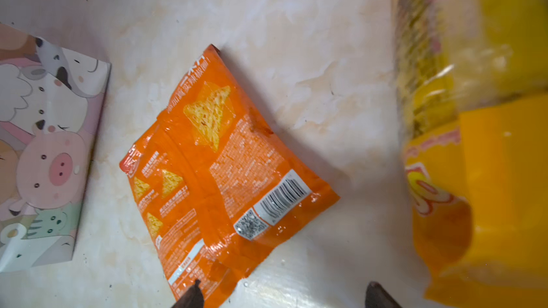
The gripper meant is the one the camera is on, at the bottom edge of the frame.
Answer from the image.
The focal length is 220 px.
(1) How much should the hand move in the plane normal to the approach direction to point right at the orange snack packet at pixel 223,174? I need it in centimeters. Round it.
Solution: 4 cm to the left and 2 cm up.
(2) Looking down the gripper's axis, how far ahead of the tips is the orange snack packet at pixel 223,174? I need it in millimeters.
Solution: Roughly 64 mm.
